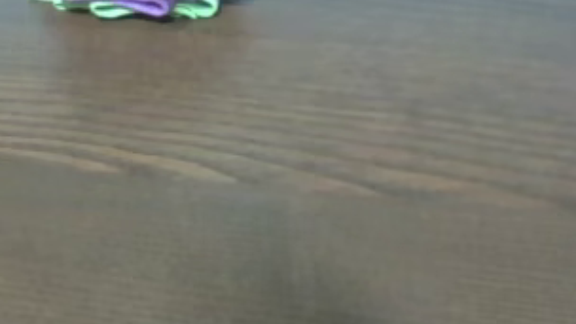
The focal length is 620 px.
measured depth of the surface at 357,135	36 centimetres
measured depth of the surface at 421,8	47 centimetres
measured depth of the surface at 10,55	39 centimetres
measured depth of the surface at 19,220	29 centimetres
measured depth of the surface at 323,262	29 centimetres
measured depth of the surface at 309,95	38 centimetres
